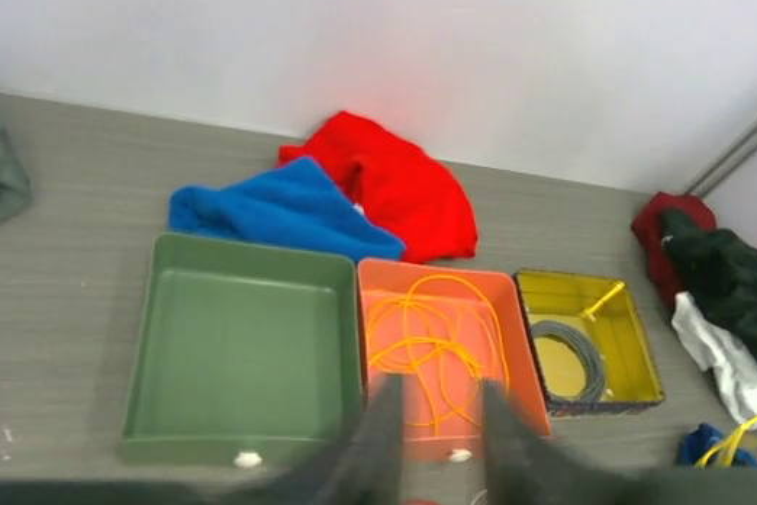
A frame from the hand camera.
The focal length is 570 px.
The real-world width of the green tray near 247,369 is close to 7.6 in.
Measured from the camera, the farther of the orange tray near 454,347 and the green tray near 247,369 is the orange tray.
